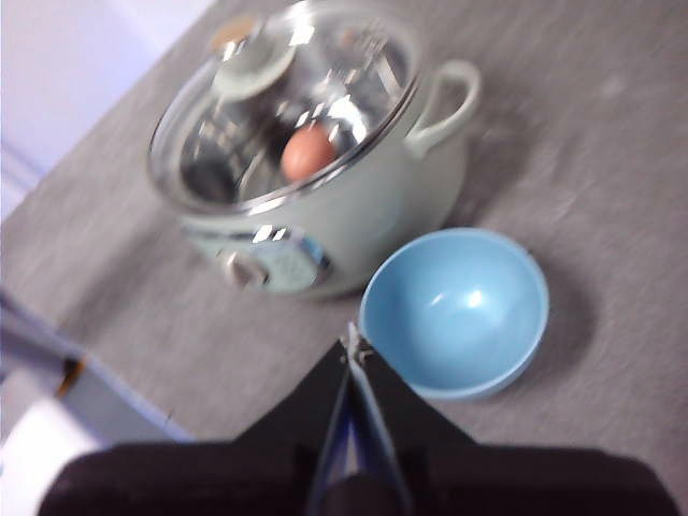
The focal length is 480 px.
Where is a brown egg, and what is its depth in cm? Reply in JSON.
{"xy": [309, 151], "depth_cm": 41.3}
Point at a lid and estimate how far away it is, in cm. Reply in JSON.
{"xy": [320, 70], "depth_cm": 45.6}
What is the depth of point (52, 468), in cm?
45.0
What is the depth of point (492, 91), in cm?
48.9
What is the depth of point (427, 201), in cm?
36.2
